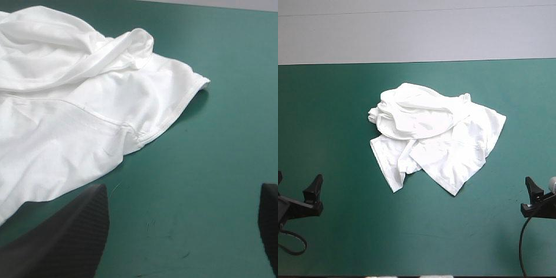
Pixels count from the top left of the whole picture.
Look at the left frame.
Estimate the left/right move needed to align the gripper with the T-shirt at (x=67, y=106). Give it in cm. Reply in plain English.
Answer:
From here, 14.6 centimetres left.
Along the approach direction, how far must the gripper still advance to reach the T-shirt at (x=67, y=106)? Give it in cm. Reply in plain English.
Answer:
Looks like 26.2 centimetres.
